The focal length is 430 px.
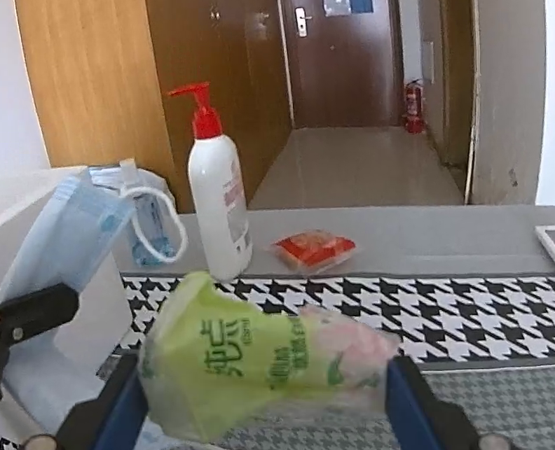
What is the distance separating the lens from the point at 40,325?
0.158 m

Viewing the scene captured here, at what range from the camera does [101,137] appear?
1.536 metres

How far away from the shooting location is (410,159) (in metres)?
2.923

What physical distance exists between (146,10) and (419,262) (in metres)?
1.292

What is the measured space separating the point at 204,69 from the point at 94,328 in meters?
1.685

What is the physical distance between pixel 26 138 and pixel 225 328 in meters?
1.733

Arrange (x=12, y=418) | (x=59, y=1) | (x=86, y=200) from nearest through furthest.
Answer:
1. (x=86, y=200)
2. (x=12, y=418)
3. (x=59, y=1)

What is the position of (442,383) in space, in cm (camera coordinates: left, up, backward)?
(-12.2, -11.5, -28.4)

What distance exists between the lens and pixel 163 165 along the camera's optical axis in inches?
61.01

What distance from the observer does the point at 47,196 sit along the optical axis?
10.89 inches

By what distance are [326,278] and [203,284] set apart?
31.5cm

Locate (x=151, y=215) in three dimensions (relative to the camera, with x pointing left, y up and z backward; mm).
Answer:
(143, 11, -472)

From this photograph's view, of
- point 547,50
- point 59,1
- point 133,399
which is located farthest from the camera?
point 59,1

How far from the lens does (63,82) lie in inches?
57.14

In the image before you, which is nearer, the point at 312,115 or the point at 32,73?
the point at 32,73

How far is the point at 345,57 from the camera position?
3569mm

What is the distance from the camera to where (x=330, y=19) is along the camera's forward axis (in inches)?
135.23

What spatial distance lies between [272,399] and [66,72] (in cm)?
167.8

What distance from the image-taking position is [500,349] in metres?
0.303

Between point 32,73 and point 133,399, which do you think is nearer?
point 133,399

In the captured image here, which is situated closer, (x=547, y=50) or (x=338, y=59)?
(x=547, y=50)

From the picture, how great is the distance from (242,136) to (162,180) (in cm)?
96.9

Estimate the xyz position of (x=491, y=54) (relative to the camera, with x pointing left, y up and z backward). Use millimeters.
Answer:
(-904, 733, -1556)
